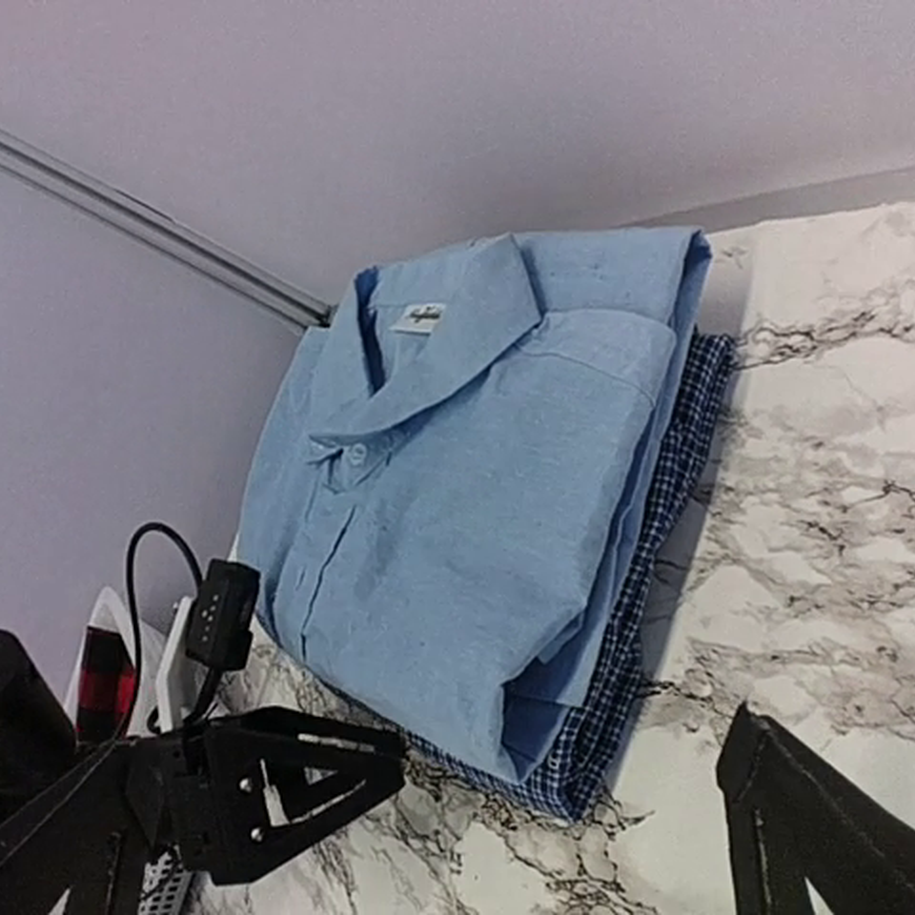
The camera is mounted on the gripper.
Are my finger tips less than 12 inches off from the light blue cloth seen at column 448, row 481?
1) Yes 2) No
Answer: 1
